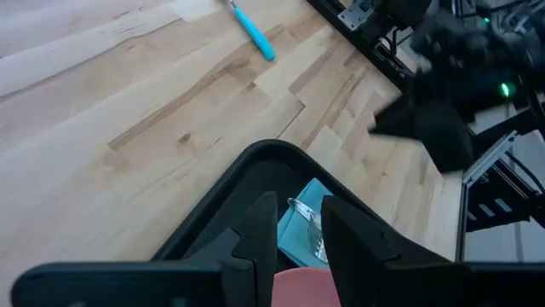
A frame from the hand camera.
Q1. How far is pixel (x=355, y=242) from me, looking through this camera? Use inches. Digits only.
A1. 2.8

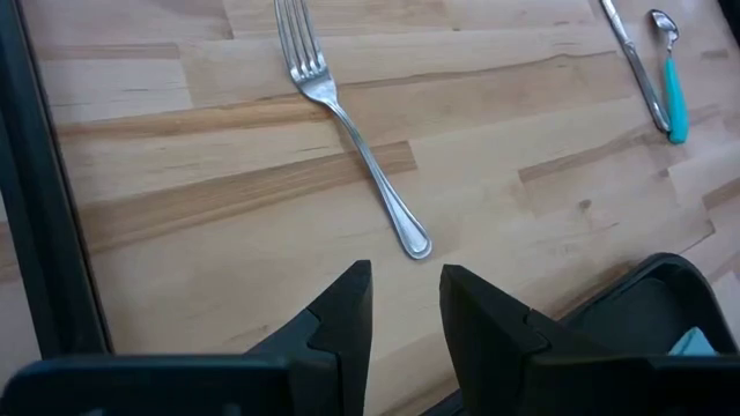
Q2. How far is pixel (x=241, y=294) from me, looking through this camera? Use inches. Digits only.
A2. 8.1

